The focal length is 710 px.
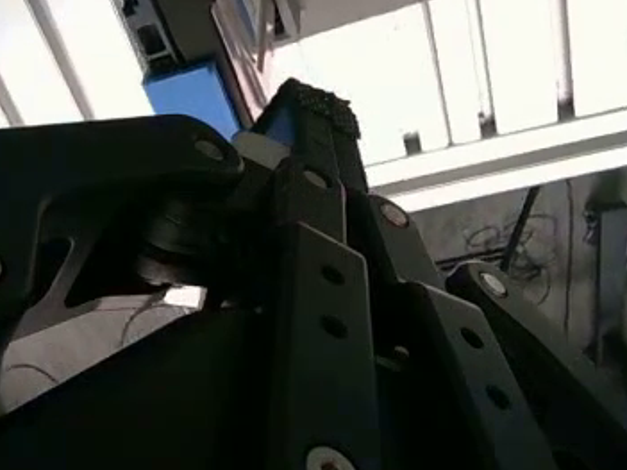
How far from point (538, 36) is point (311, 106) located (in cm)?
23.3

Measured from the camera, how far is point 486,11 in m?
0.34

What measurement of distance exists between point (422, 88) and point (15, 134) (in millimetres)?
294

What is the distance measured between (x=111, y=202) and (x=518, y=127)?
0.32 m

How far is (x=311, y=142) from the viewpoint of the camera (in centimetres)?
13.8

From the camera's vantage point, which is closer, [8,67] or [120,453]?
[120,453]

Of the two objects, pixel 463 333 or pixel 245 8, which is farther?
pixel 245 8

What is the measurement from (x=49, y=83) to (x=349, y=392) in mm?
322

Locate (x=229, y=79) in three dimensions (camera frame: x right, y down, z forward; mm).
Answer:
(-22, -41, 184)

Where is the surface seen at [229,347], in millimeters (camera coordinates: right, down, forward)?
(-10, 13, 85)

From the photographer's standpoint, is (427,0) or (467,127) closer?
(427,0)

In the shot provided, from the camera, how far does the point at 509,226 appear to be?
145.8 centimetres

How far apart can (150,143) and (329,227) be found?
0.03 m

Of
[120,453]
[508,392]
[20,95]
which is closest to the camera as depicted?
[120,453]

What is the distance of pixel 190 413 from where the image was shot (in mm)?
74

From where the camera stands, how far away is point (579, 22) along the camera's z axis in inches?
13.42

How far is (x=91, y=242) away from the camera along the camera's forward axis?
0.10 m

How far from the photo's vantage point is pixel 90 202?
0.09m

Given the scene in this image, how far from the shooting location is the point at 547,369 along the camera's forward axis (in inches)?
4.32

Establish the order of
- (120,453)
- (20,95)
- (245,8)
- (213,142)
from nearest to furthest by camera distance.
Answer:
(120,453)
(213,142)
(245,8)
(20,95)

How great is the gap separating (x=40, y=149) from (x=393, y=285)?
54 mm

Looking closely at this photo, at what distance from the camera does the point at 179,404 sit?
7.4 centimetres

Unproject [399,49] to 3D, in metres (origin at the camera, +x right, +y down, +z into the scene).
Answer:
(0.042, -0.092, 0.348)
